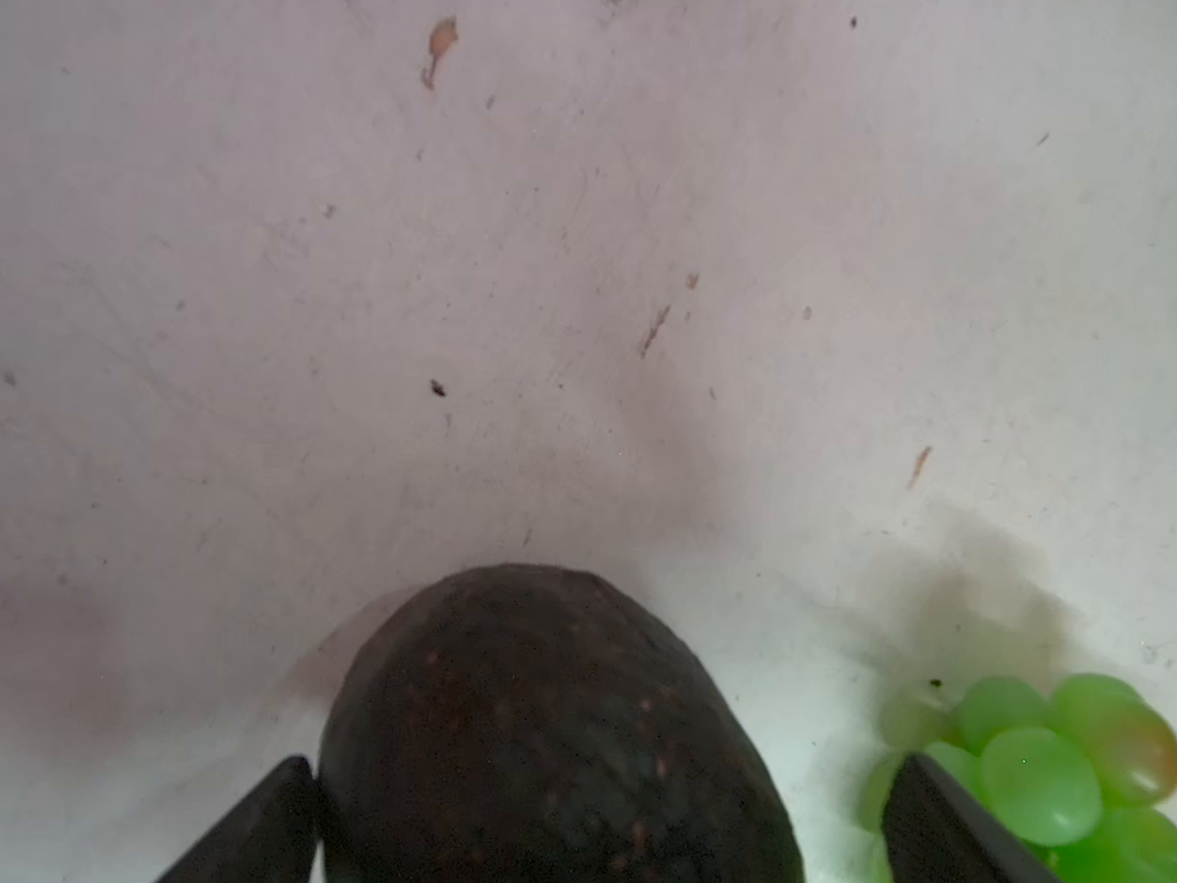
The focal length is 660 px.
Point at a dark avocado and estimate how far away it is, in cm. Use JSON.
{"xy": [562, 854], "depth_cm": 7.3}
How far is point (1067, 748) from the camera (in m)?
0.116
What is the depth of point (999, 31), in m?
0.131
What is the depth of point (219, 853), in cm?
7.4
